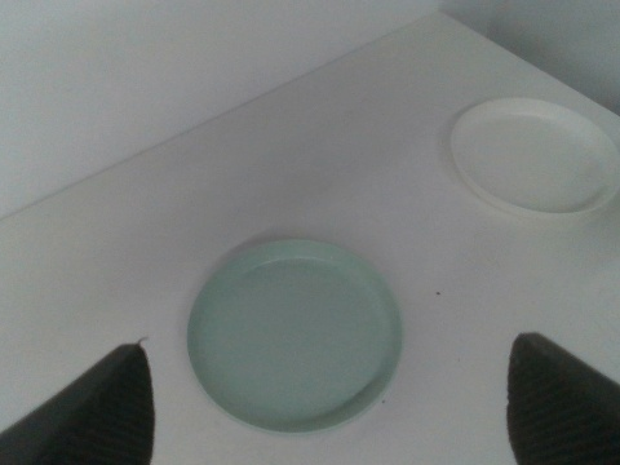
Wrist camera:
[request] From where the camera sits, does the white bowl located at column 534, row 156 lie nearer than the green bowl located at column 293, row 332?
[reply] no
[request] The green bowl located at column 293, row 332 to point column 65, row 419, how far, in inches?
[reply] ~17.9 in
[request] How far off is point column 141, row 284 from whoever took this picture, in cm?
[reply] Close to 57.5 cm.
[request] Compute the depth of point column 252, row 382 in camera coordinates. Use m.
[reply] Its depth is about 0.501 m.
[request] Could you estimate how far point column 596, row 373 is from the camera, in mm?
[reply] About 99 mm.
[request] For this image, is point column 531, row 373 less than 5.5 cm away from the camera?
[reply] no
